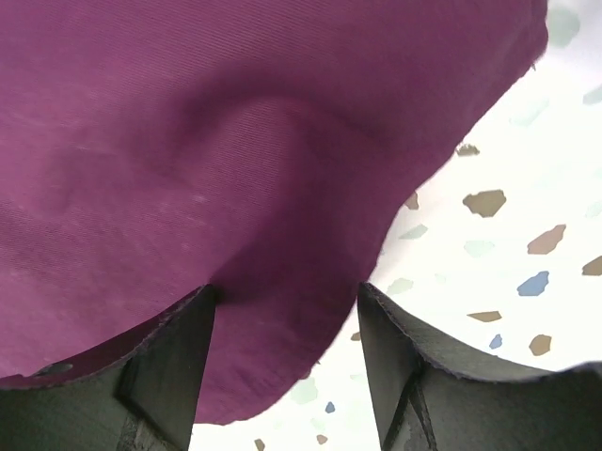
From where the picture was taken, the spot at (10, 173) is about 13.6 cm away.
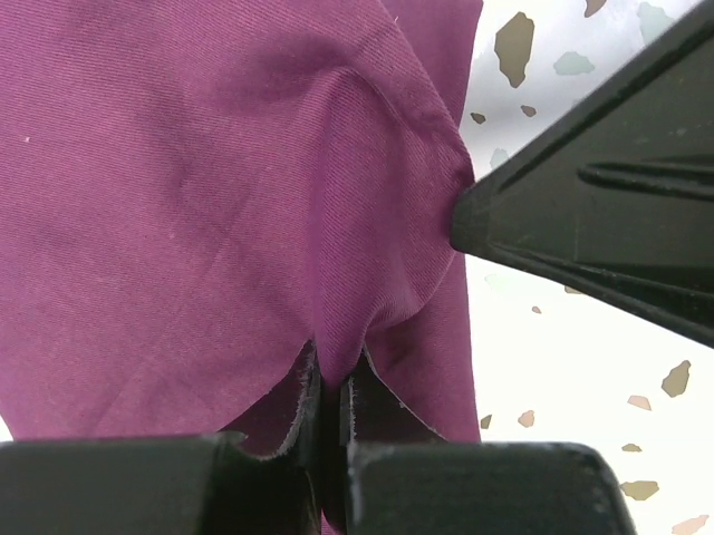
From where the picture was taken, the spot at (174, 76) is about 11.8 cm away.
